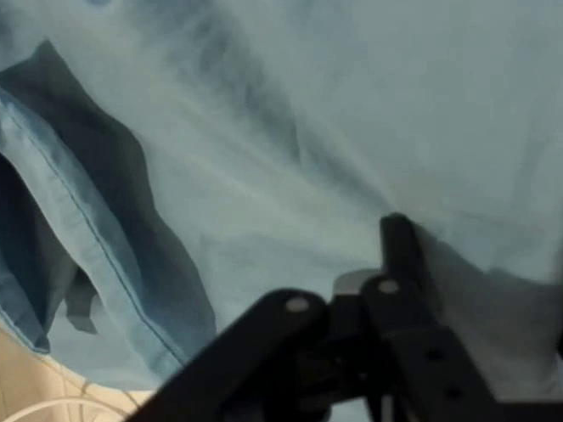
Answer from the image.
Does point (396, 388) lie beyond 17 centimetres of the camera?

No

What's the camera depth reading for point (30, 37)? Tell me briefly.

Looks like 23.2 centimetres.

What's the range from the camera to point (144, 317)? Tell me briefly.

Around 21.1 centimetres.

Of the two, point (295, 327) and point (226, 59), which is closest to the camera? Tell me briefly.

Point (295, 327), it seems.

